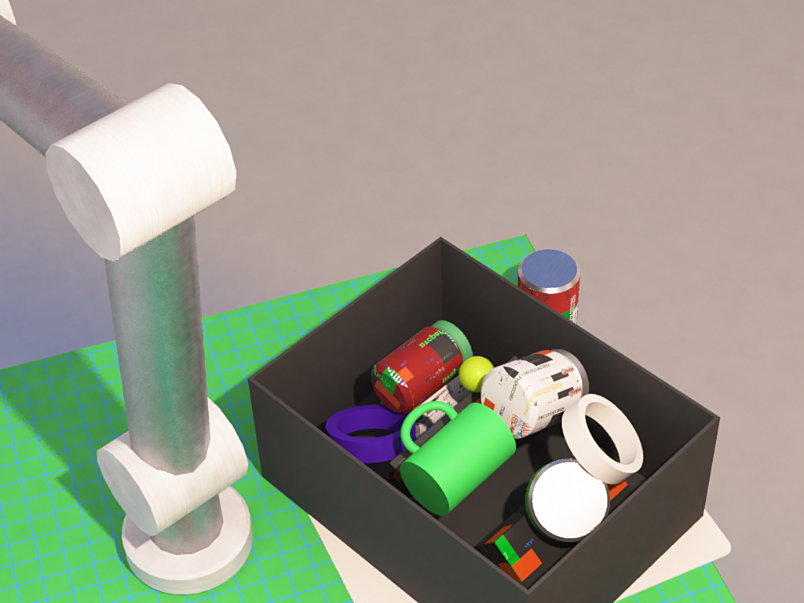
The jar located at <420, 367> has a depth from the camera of 1.77 m.
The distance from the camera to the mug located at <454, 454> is 1.67 m.
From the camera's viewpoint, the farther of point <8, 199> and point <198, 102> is point <8, 199>.
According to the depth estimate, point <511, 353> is 1.90 m from the camera.
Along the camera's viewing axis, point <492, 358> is 1.93 m out.
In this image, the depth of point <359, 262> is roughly 3.20 m.
